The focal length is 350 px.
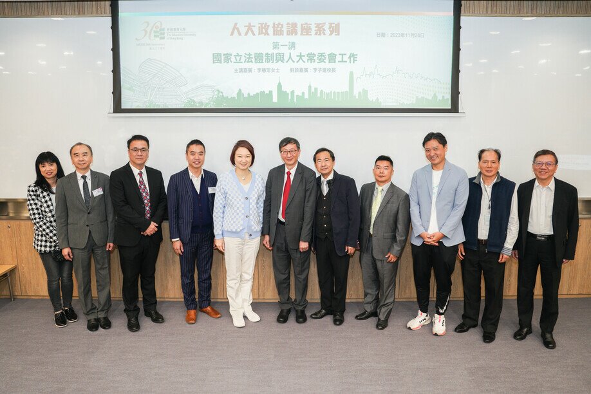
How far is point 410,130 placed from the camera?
3781 millimetres

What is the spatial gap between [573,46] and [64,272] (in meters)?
5.73

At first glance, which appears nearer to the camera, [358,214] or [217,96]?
[358,214]

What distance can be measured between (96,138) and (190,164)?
1364 mm

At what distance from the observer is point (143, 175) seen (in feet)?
10.5

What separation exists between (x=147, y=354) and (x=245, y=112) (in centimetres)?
246

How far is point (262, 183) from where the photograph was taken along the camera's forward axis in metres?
3.33

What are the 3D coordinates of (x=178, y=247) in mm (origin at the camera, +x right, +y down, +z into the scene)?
(-1107, 479, 3295)

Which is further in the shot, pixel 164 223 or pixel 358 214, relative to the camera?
pixel 164 223

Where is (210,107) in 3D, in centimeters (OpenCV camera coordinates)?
(-91, -97, 375)

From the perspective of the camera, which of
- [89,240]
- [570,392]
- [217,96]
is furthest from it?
[217,96]

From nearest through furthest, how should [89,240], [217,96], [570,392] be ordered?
[570,392], [89,240], [217,96]

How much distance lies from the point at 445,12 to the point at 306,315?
3471 millimetres

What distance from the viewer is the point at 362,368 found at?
2.65 m

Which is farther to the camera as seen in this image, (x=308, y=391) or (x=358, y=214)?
(x=358, y=214)

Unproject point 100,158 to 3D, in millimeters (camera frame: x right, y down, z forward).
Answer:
(-2145, -429, 3832)

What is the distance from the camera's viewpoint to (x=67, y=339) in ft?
10.1

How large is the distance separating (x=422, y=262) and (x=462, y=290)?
1179 millimetres

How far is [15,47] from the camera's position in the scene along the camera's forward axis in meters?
3.75

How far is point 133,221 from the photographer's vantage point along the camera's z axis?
122 inches

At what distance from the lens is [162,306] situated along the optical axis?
3.73 meters

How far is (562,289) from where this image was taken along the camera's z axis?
4.00 meters

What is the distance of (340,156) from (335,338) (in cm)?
184
